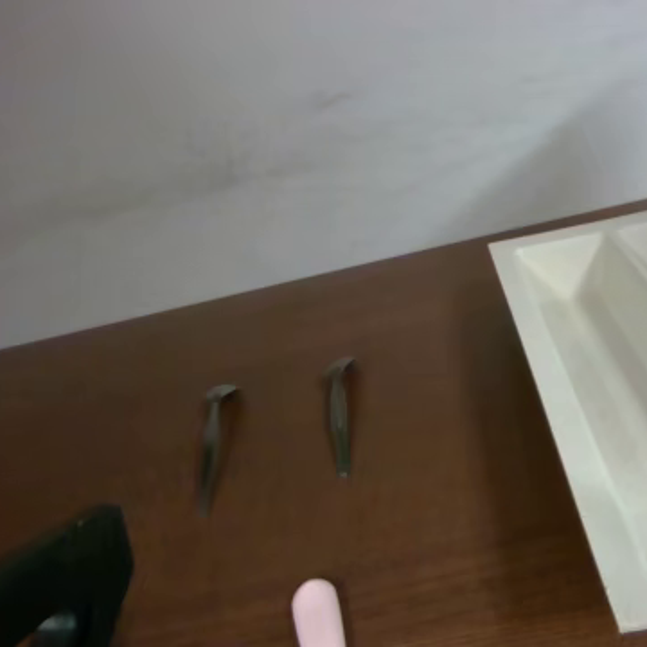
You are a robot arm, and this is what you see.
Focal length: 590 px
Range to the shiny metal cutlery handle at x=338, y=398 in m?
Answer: 0.426
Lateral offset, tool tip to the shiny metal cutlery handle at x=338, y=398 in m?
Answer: left: 0.052
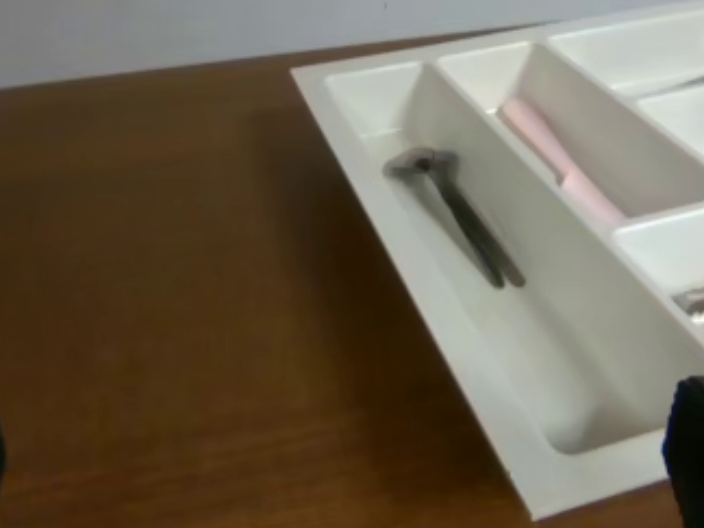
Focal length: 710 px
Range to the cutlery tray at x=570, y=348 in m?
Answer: 0.316
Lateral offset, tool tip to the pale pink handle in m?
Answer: right: 0.126
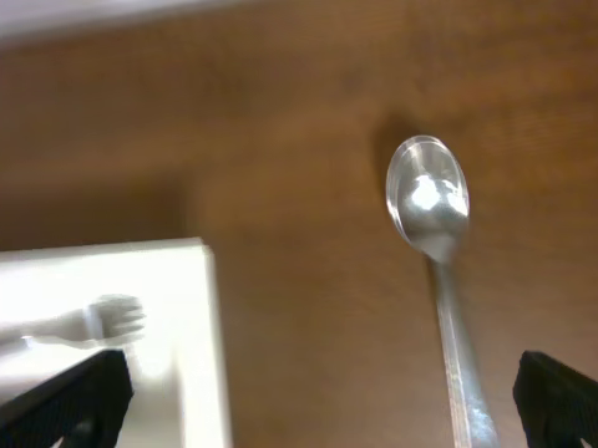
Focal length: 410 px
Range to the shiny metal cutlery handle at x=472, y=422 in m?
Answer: 0.232
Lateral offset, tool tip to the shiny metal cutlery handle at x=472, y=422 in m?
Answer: right: 0.089
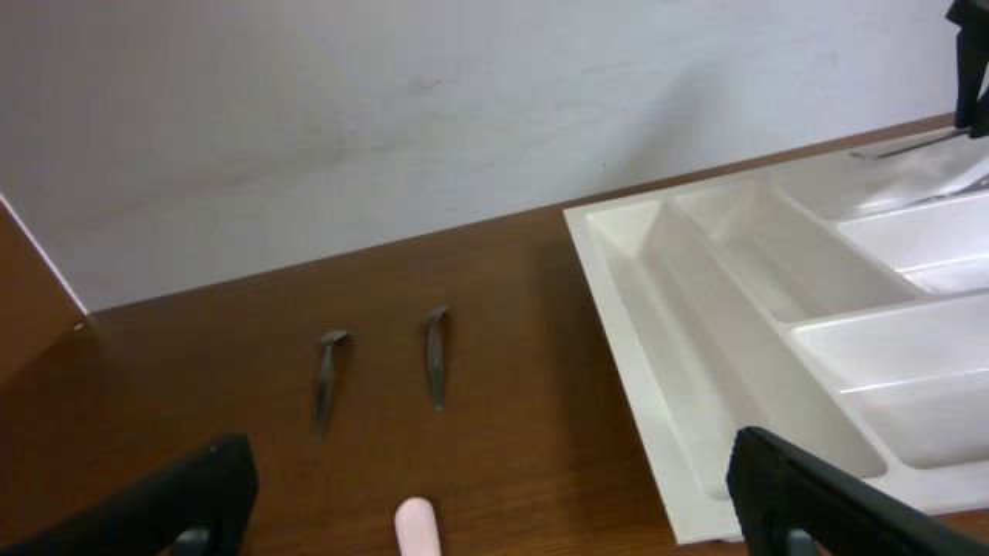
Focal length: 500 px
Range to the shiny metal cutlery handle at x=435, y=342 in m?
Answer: 0.426
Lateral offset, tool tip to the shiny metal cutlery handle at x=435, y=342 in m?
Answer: left: 0.052
